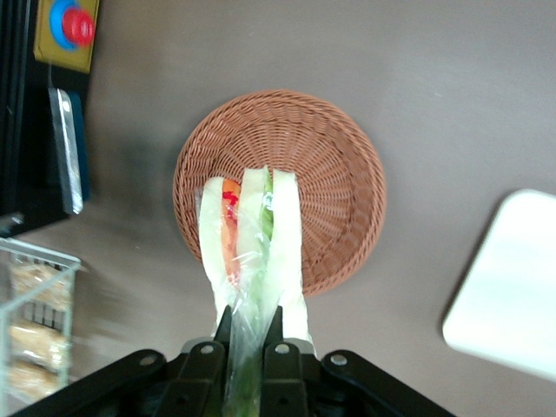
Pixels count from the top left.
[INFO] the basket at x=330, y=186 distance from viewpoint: 48.3 centimetres.
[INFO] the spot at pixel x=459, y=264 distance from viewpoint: 50.9 centimetres.
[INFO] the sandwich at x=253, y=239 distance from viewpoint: 15.5 centimetres.
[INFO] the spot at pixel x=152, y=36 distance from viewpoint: 47.2 centimetres.
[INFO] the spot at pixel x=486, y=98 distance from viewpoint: 44.4 centimetres.
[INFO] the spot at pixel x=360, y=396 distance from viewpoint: 9.4 centimetres.
